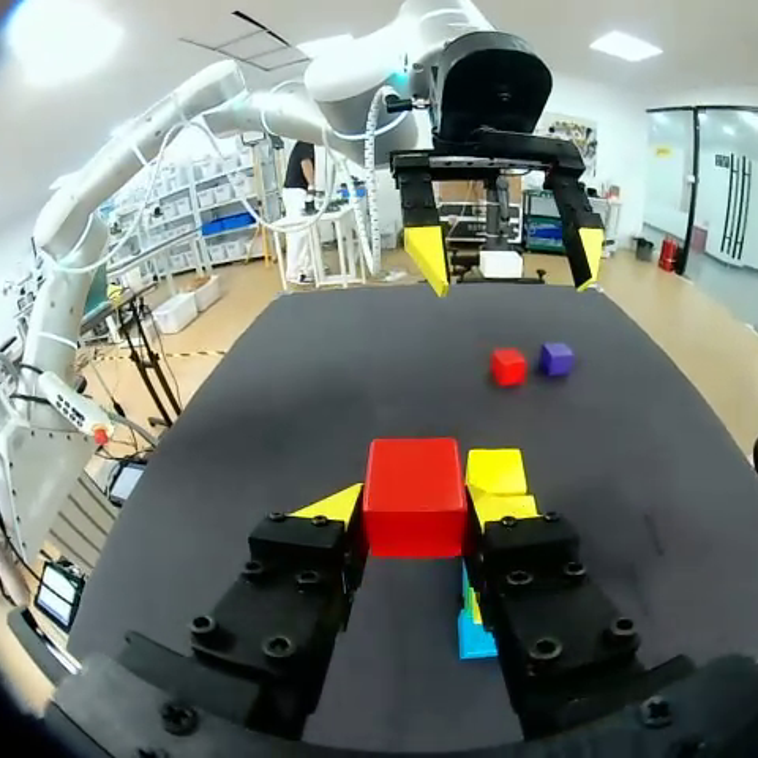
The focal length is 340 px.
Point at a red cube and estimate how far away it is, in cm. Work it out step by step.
Position in the image: (414, 496)
Opposite edges: (363, 498), (465, 498)
Apparent span = 465 - 363 = 102 px
True span ~ 2.8 cm
Distance from the camera = focal length * true span / apparent span = 340 * 2.8 / 102 = 9.3 cm
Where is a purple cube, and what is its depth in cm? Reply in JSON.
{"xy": [555, 354], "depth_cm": 37.5}
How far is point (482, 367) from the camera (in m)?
0.41
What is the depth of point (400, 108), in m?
0.20
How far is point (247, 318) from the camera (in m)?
2.40
